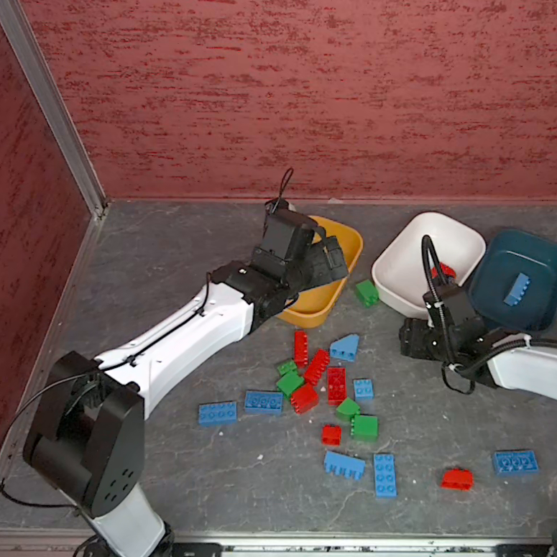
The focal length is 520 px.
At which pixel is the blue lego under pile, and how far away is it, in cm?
(258, 402), 91.2 cm
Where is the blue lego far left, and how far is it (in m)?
(210, 413), 0.901 m
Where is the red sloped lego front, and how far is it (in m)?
(461, 479), 0.837 m
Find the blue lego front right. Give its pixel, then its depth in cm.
(507, 463), 84.4 cm
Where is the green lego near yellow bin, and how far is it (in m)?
(366, 292), 1.051 m
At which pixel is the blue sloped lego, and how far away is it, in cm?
(346, 348), 97.0 cm
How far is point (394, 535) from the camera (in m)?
0.80
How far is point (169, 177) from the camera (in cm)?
121.9
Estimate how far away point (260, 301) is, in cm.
62.0
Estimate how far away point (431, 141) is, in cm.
112.4
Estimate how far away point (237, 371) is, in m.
0.97
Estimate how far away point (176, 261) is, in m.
1.14
